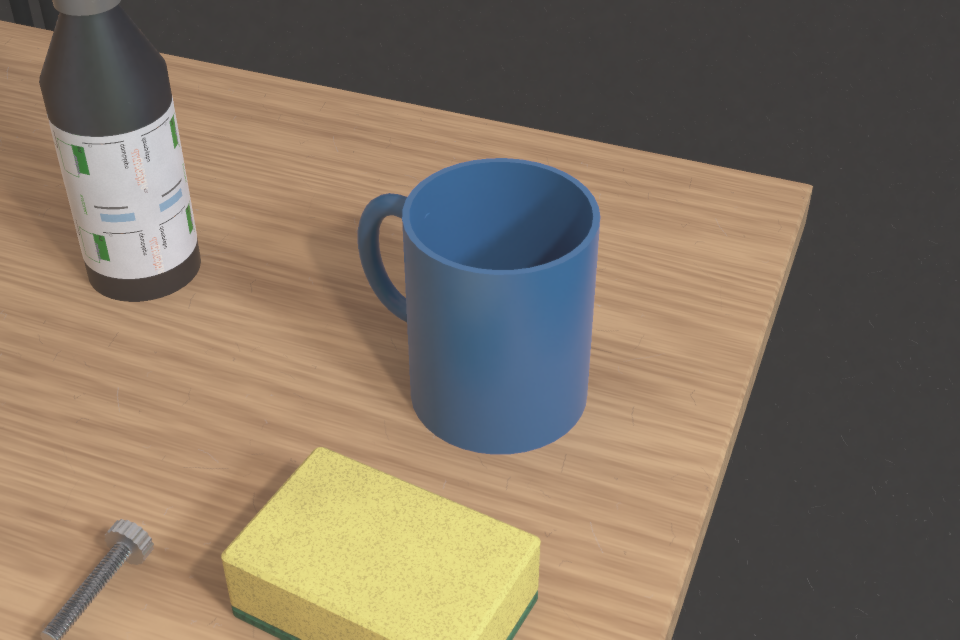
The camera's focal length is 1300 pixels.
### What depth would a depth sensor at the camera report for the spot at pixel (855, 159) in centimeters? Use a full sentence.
From the look of it, the spot at pixel (855, 159) is 202.6 cm from the camera.

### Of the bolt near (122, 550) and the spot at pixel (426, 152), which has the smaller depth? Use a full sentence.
Looking at the bolt near (122, 550) and the spot at pixel (426, 152), the camera sits closer to the bolt near (122, 550).

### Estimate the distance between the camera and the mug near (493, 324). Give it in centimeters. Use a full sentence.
From the viewpoint of this photo, the mug near (493, 324) is 52.9 cm away.

